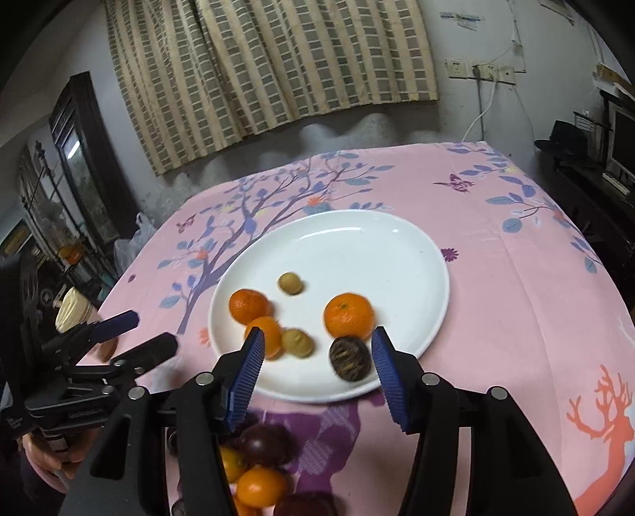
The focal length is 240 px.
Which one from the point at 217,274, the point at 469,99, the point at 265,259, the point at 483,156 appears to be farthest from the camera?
the point at 469,99

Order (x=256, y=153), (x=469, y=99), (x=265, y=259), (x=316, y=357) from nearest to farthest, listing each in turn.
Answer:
1. (x=316, y=357)
2. (x=265, y=259)
3. (x=469, y=99)
4. (x=256, y=153)

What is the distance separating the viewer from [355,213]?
1.065ft

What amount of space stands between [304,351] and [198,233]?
40.3 cm

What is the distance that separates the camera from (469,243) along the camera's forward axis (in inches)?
10.15

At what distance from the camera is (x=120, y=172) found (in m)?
1.127

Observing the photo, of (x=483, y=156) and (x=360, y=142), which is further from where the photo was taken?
(x=360, y=142)

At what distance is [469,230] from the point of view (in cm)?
27.4

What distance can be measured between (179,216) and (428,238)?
25.12 inches

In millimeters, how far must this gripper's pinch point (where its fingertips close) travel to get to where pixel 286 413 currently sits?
105

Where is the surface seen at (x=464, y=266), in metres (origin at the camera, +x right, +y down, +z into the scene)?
(0.162, -0.005, 0.237)

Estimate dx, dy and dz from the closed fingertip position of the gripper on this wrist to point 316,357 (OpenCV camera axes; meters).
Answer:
(-0.004, 0.043, 0.084)

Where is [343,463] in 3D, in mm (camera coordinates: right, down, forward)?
(18, 145, 141)

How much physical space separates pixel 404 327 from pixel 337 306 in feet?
0.215

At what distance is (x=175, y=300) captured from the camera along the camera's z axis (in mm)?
341

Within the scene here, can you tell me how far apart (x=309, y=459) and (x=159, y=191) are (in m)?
1.608

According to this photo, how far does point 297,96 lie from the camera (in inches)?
31.75

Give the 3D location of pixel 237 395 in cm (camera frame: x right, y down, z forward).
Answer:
(-2.9, 4.3, 7.3)

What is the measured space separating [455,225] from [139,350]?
36.1cm

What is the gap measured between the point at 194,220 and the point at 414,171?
0.518 m

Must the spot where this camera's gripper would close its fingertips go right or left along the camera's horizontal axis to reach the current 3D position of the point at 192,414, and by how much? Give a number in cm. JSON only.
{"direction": "left", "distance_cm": 3.9}

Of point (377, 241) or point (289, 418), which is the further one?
point (377, 241)

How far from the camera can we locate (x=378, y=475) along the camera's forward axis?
0.416ft

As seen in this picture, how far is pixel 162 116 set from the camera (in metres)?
0.816

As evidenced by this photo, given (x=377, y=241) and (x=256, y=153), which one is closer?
(x=377, y=241)

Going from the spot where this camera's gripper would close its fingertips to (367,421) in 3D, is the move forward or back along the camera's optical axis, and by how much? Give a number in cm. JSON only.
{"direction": "forward", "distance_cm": 3.3}

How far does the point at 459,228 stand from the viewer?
11.13 inches
